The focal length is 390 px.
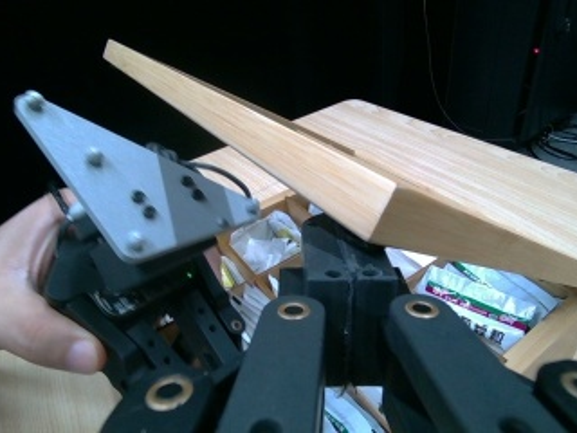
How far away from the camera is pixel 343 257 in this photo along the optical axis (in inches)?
3.39

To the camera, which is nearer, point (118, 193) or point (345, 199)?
point (345, 199)

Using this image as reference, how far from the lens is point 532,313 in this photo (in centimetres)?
21.0

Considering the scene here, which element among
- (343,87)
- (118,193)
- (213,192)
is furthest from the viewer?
(343,87)

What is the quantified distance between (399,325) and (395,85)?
162.8 centimetres

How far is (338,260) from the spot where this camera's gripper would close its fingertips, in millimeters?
28

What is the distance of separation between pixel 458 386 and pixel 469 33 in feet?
6.100

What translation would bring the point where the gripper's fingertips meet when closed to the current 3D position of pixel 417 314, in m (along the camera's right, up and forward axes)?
(0.010, -0.011, -0.043)

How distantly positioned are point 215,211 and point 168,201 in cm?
1.8

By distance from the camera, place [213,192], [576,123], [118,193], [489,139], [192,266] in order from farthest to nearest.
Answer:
[576,123] > [489,139] > [192,266] > [213,192] > [118,193]

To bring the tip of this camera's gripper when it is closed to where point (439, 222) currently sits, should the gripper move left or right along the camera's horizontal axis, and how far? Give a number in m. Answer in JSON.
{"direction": "right", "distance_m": 0.017}

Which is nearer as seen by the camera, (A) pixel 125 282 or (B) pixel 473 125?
(A) pixel 125 282

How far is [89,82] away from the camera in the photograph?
920 mm

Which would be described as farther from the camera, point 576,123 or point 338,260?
point 576,123

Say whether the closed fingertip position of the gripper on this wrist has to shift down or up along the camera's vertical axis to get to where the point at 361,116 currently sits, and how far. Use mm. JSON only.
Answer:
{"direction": "up", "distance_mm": 173}

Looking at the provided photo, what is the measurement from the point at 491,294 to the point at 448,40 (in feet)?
5.617

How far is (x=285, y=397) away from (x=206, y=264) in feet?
0.503

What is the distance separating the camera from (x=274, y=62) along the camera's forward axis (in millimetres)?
1205

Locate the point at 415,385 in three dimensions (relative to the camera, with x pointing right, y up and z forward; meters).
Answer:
(0.020, -0.026, 0.061)

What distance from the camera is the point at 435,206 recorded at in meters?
0.074

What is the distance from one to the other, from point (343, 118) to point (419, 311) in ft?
2.011

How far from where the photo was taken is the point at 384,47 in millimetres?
1428

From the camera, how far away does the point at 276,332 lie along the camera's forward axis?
6.5 centimetres

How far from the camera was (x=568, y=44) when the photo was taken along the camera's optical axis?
62.45 inches

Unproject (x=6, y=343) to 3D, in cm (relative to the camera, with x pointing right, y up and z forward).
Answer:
(-10.9, -4.9, 15.5)

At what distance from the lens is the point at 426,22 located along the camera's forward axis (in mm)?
1531

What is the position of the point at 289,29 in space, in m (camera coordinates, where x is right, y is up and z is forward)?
(0.004, 0.567, 1.187)
